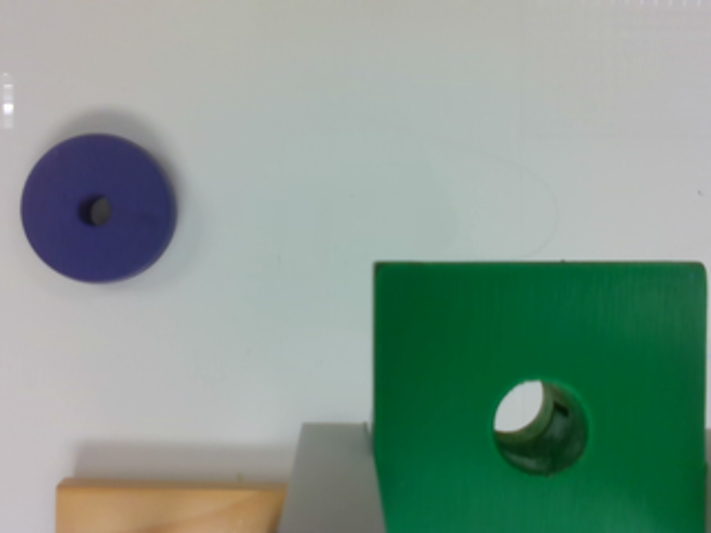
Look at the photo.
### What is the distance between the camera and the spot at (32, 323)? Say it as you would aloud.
three hundred sixty-nine millimetres

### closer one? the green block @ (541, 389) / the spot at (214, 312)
the green block @ (541, 389)

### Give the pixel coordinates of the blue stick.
no blue stick in this image

